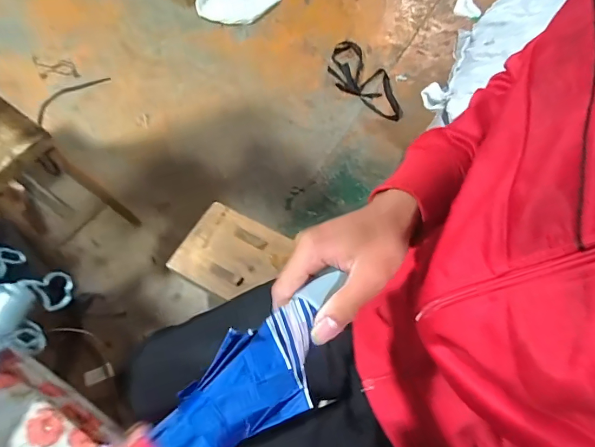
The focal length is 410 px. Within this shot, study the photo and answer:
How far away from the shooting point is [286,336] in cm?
28.9

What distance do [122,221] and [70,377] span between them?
0.498 meters

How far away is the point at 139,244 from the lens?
4.537ft

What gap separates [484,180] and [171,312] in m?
1.103

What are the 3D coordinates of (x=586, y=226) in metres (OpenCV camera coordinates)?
(0.163, 0.002, 0.229)

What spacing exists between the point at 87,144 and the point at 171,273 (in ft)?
1.886

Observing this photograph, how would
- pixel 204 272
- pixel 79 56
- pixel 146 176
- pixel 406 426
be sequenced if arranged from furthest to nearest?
pixel 79 56
pixel 146 176
pixel 204 272
pixel 406 426

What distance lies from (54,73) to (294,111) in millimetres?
953

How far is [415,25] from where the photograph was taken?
1748 millimetres

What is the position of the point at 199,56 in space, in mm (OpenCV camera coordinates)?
(-388, -662, 1630)

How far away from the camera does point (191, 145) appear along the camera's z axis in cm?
153.1

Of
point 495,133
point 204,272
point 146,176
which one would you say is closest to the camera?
point 495,133

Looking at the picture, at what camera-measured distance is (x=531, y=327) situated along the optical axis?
0.788 feet

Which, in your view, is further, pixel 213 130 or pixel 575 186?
pixel 213 130

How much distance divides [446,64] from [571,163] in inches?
64.34

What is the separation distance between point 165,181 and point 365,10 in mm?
1186

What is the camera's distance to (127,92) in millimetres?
1581

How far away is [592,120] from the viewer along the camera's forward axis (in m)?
0.233

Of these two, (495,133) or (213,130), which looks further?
(213,130)

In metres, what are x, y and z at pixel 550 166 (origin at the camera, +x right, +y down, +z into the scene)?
(0.152, -0.034, 0.245)

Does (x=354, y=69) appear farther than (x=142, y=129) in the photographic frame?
Yes

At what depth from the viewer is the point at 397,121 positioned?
154.5 centimetres

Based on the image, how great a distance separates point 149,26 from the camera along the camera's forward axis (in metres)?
1.767
